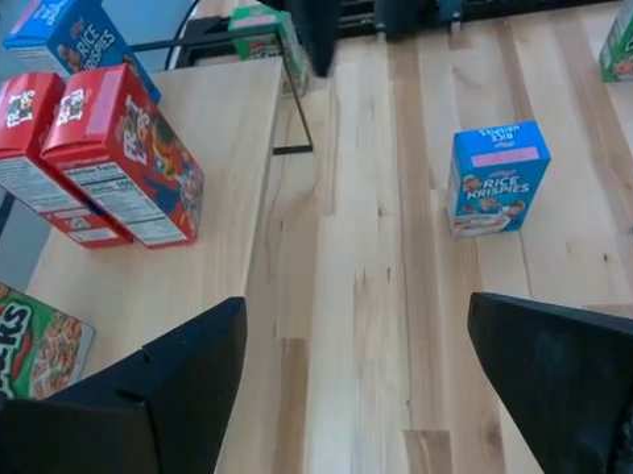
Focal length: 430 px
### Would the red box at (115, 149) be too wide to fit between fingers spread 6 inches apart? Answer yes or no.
no

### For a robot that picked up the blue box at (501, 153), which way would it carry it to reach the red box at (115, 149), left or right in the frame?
left

